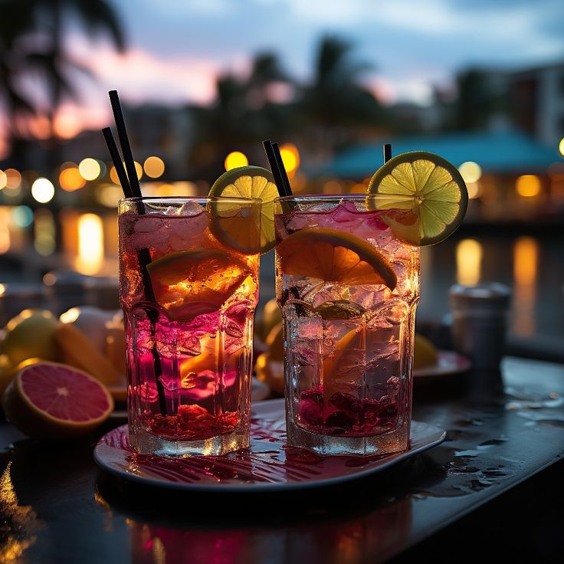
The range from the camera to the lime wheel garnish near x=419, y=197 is 26 inches.
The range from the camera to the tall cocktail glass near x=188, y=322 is 25 inches.
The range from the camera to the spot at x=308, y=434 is 25 inches.
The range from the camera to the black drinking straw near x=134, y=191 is 26 inches.
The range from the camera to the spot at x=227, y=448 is 25 inches.
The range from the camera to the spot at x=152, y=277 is 25 inches.
